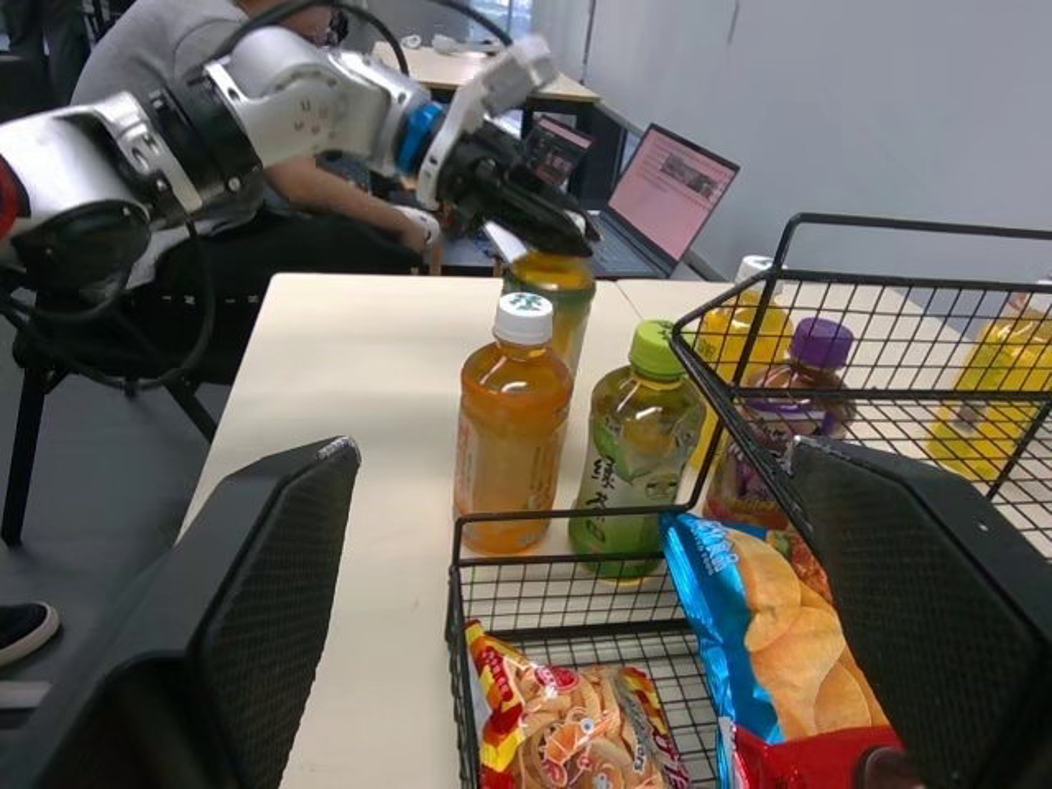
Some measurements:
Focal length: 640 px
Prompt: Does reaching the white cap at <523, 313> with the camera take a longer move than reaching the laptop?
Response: No

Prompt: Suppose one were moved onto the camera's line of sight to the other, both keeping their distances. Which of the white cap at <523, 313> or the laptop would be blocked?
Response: The laptop

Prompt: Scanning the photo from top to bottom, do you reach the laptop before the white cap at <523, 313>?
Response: Yes

